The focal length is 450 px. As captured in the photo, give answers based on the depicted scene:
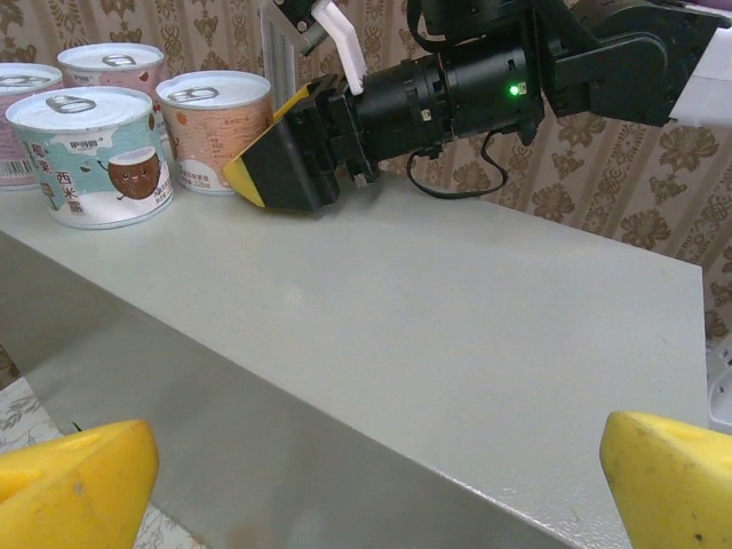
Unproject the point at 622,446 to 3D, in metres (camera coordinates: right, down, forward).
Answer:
(0.050, 0.034, 0.087)

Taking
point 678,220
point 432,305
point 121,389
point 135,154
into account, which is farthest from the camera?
point 678,220

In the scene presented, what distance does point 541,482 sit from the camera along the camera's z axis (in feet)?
0.526

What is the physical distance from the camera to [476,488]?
6.19 inches

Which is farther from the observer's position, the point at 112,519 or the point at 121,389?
the point at 121,389

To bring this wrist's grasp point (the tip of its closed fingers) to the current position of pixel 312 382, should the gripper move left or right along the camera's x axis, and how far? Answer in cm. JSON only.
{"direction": "left", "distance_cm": 2.6}

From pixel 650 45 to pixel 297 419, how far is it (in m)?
0.252

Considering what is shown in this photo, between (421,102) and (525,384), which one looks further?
(421,102)

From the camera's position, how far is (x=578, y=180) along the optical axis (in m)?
0.691

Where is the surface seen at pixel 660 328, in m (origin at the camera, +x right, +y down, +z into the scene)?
(0.150, 0.028, 0.227)

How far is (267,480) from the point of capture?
0.829ft

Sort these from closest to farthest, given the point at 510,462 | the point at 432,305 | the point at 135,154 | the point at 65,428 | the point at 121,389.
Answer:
the point at 510,462
the point at 432,305
the point at 135,154
the point at 121,389
the point at 65,428

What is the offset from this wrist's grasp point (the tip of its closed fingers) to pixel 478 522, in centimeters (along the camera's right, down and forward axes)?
(3.8, 5.7, 7.0)

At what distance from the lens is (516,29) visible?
24.6 centimetres

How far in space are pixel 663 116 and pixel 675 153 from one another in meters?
0.445

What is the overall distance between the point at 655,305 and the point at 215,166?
28.2cm

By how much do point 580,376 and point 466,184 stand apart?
24.74 inches

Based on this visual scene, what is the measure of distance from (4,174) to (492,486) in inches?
13.66

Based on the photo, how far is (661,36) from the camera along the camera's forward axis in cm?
22.9

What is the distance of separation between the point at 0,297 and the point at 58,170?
0.168m

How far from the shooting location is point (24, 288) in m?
0.298

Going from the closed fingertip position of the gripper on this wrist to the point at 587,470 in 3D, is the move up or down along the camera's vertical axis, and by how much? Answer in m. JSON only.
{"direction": "down", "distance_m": 0.039}

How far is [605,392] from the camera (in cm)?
19.4

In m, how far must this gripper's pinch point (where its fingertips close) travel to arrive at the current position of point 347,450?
0.101

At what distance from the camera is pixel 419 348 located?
0.209m

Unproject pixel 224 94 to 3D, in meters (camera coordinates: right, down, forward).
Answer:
(-0.095, -0.118, 0.290)

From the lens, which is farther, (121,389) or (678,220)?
(678,220)
